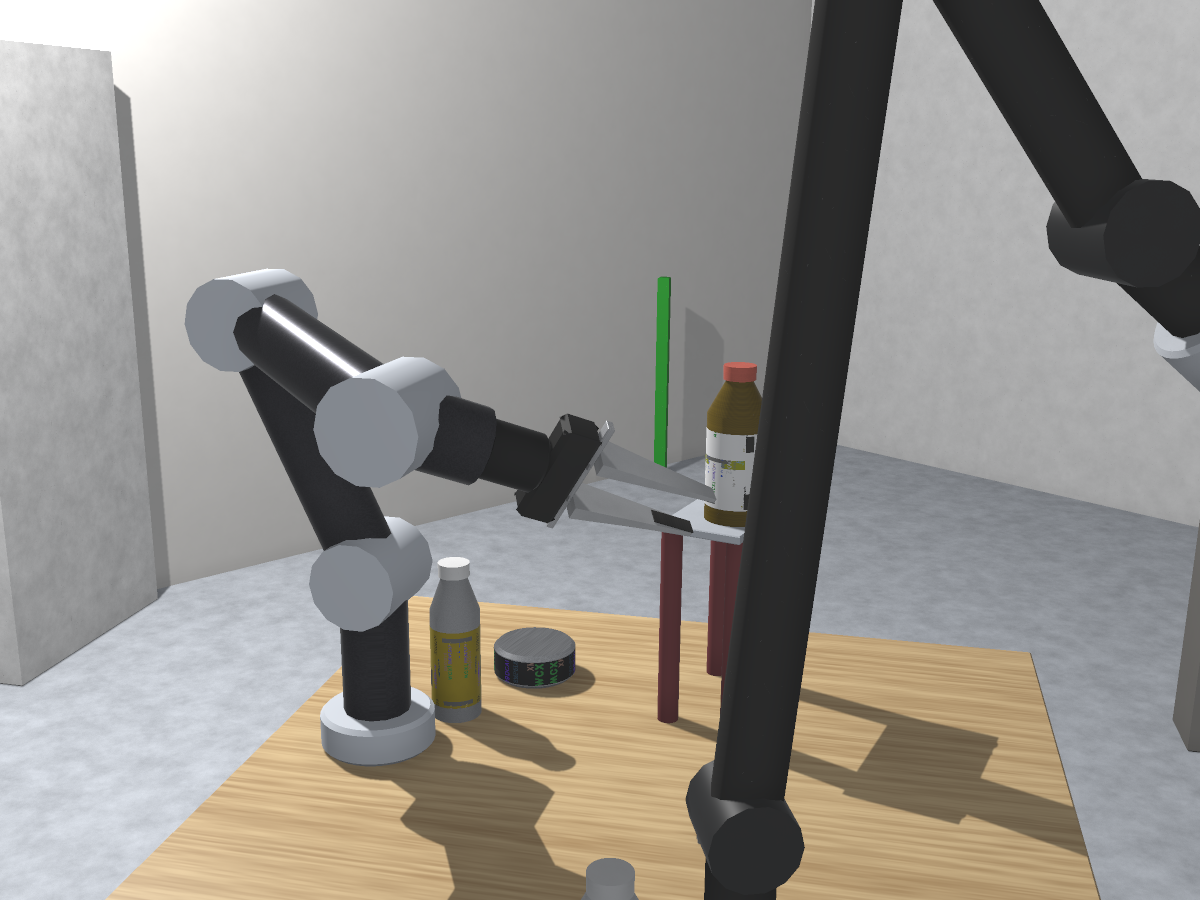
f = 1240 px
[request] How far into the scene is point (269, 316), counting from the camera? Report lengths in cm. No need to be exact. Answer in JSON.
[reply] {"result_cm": 101}
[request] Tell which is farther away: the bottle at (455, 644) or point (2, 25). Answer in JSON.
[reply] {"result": "point (2, 25)"}
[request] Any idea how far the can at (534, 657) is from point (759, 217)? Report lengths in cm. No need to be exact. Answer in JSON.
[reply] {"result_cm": 360}
